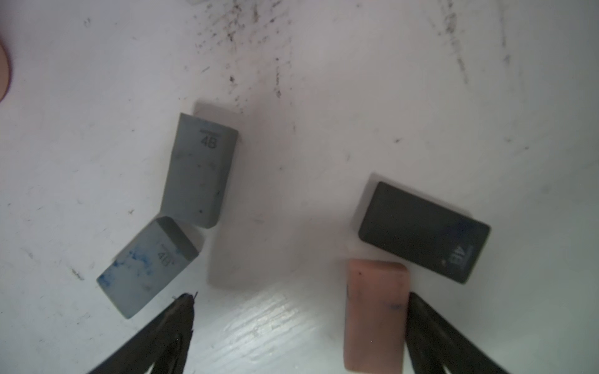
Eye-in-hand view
How far is pixel (511, 197) from where the picture was taken?
[A] 8.8 centimeters [B] 16.0 centimeters [C] 29.0 centimeters
A

Compute the depth of the pink rubber eraser seen at (376, 314) in camera coordinates.
[A] 2.0 centimeters [B] 8.9 centimeters [C] 4.2 centimeters
B

depth from camera for the black rectangular eraser seen at (425, 231)
[A] 2.3 centimeters [B] 4.5 centimeters [C] 16.3 centimeters [D] 8.6 centimeters
D

Estimate how far from the lens pixel (535, 48) is.
[A] 5.6 centimeters [B] 8.4 centimeters [C] 3.8 centimeters
B

what is distance of pixel (105, 135) to the camera
[A] 6.9 centimeters [B] 24.1 centimeters [C] 15.9 centimeters [D] 10.5 centimeters
D

Now find how far pixel (515, 234) is from the black rectangular eraser seen at (425, 231).
[A] 2.4 centimeters [B] 4.1 centimeters
B

Estimate the camera's range to pixel (204, 105).
[A] 10.0 centimeters [B] 5.6 centimeters
A

Determine whether pixel (397, 350) is located at a distance greater than 4.1 centimeters from the camera.
[A] Yes [B] No
A

